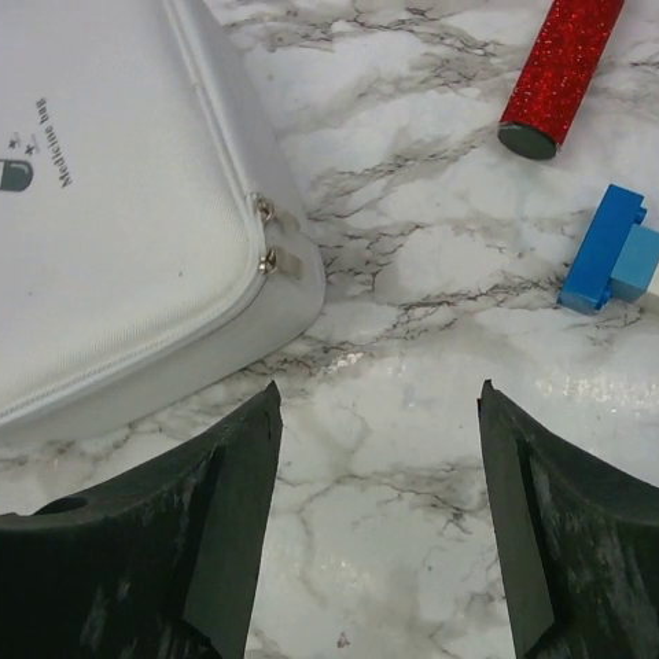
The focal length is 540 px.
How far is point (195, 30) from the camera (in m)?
0.267
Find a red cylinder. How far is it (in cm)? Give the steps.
Pixel: (577, 30)
Edge pixels: (527, 58), (587, 85)
Apparent size = √((587 − 527)² + (85 − 58)²) = 66 px
Physical size ≈ 3.7 cm
Depth = focal length × physical size ÷ apparent size = 540 × 3.7 ÷ 66 = 30.3 cm
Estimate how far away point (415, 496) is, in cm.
30.7
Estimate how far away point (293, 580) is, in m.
0.310
